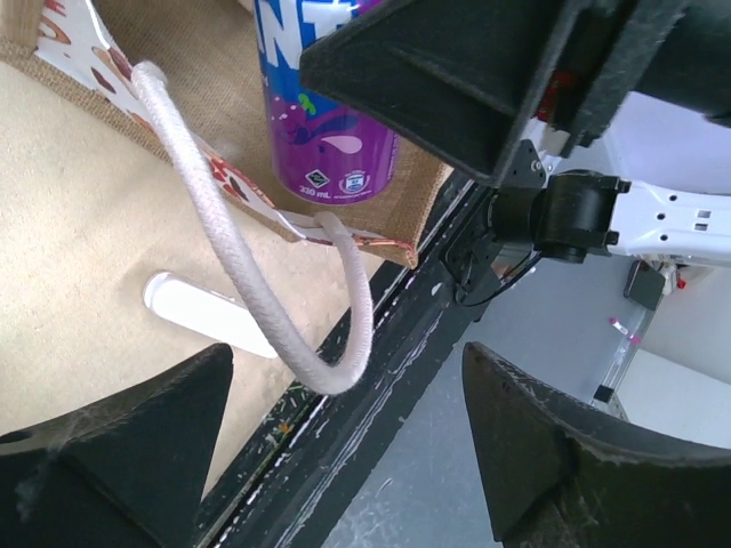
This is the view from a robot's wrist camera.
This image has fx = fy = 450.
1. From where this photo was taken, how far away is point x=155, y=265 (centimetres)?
Maybe 31.4 cm.
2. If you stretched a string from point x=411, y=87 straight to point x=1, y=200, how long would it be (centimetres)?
Close to 25.5 cm.
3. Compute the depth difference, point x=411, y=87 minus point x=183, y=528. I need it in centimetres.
Point x=411, y=87 is 3.6 cm farther back.
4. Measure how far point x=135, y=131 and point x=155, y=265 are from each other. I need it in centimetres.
Close to 9.1 cm.
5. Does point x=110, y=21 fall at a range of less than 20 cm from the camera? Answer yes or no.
No
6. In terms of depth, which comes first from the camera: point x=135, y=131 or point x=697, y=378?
Closer: point x=135, y=131
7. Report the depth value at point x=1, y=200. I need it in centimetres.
I'd estimate 25.6 cm.
